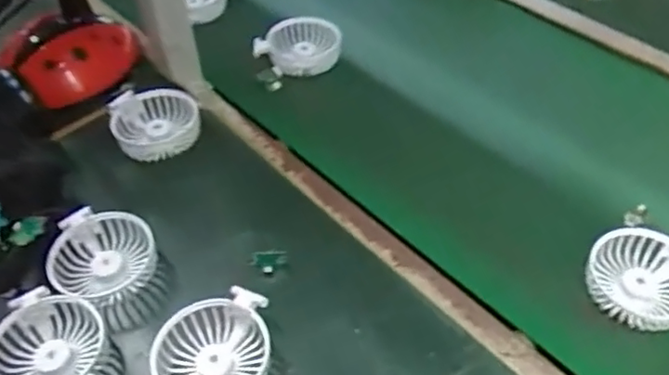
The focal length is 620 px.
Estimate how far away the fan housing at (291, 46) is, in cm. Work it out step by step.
Endpoints: (252, 45), (342, 45)
Physical span ≈ 11.3 cm
Span in the image = 342 - 252 = 90 px
Distance = focal length * physical span / span in the image = 620 * 11.3 / 90 = 77.8 cm
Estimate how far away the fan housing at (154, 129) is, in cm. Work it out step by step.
Endpoints: (108, 124), (201, 124)
Physical span ≈ 10.2 cm
Span in the image = 201 - 108 = 93 px
Distance = focal length * physical span / span in the image = 620 * 10.2 / 93 = 68.0 cm
